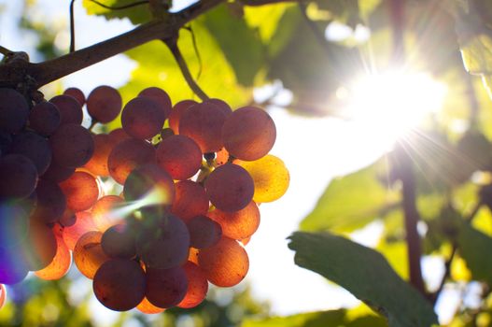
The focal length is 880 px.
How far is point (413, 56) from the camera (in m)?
0.439
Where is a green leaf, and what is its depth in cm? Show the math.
Location: (351, 201)
Opposite edges: (302, 229), (382, 183)
Apparent size = √((382 − 302)² + (229 − 183)²) = 92 px
Physical size ≈ 5.0 cm
Distance = focal length × physical size ÷ apparent size = 880 × 5.0 ÷ 92 = 47.8 cm
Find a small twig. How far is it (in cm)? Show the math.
Location: (185, 68)
Opposite edges: (167, 38), (203, 100)
Apparent size = √((203 − 167)² + (100 − 38)²) = 72 px
Physical size ≈ 2.3 cm
Distance = focal length × physical size ÷ apparent size = 880 × 2.3 ÷ 72 = 28.1 cm
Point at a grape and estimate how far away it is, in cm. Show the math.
Location: (163, 244)
Opposite edges: (143, 261), (185, 226)
Apparent size = √((185 − 143)² + (261 − 226)²) = 55 px
Physical size ≈ 1.4 cm
Distance = focal length × physical size ÷ apparent size = 880 × 1.4 ÷ 55 = 22.4 cm
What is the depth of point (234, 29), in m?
0.410
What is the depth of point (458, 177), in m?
0.456
